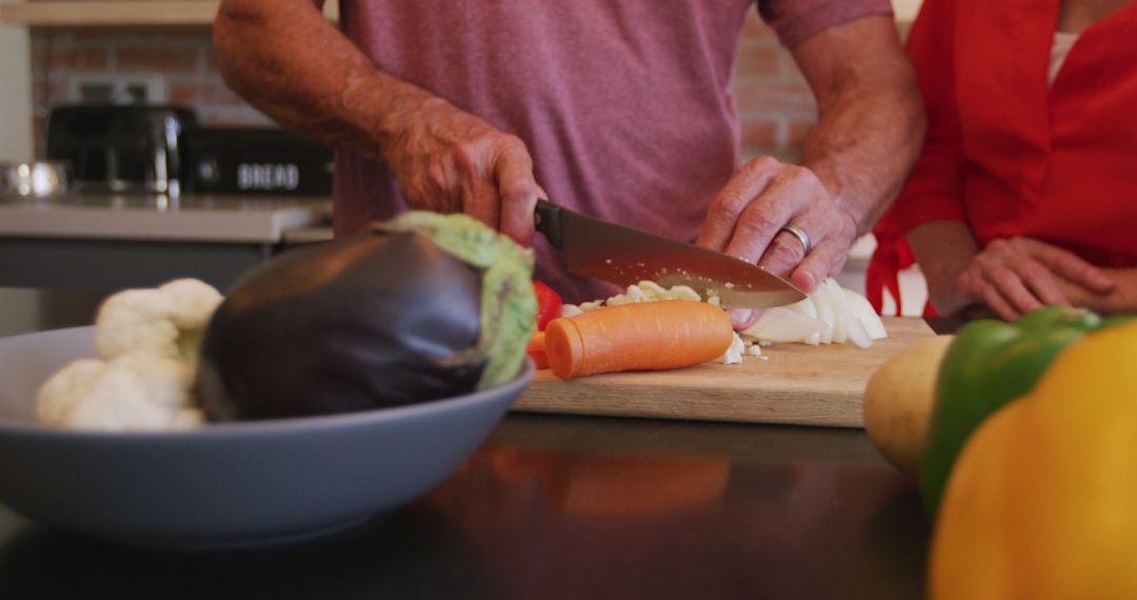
The chef's knife at (657,259) lies at a distance from the carrot at (638,337) of about 0.161 metres.
The real-world width of the carrot at (638,337) is close to 0.042 metres.
When the carrot at (638,337) and the eggplant are compared by distance to the camera, the closer is the eggplant.
Looking through the camera, the toaster is about 2.491 metres away.
In the depth comparison of the chef's knife and the green bell pepper at (992,380), the closer one is the green bell pepper.
